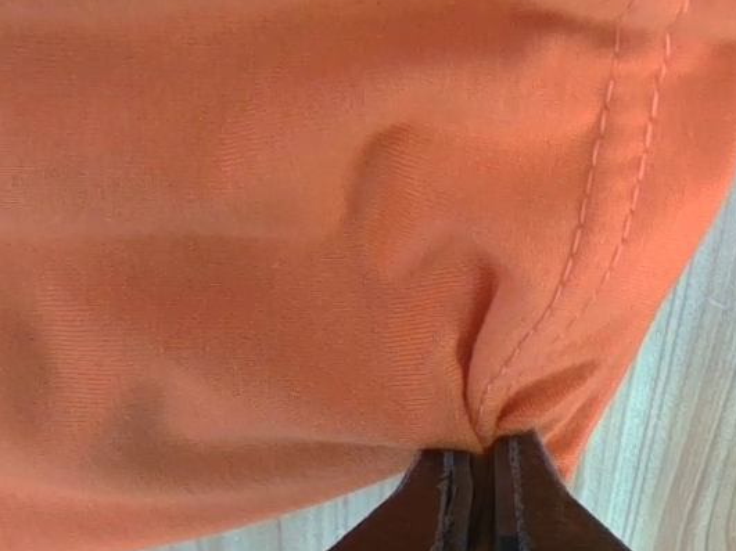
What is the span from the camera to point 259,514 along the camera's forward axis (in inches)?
5.92

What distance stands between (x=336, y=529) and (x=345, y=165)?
72 mm

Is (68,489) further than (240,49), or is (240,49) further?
(68,489)

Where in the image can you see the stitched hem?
[631,93]

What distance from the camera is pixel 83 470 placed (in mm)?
143

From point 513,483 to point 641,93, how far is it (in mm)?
53

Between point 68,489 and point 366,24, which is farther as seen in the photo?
point 68,489

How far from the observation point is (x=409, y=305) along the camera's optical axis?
12.6 centimetres

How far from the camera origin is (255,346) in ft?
0.43

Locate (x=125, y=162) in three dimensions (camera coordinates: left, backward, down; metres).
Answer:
(0.030, -0.119, -0.014)

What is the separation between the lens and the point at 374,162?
0.12 meters

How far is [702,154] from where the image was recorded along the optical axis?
0.12 meters

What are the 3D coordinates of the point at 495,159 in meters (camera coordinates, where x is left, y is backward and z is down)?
(-0.017, -0.119, -0.015)

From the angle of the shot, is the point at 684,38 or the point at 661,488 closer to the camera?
the point at 684,38

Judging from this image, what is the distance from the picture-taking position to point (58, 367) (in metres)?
0.13

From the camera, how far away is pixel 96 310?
13.1cm

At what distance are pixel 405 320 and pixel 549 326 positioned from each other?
0.02 metres
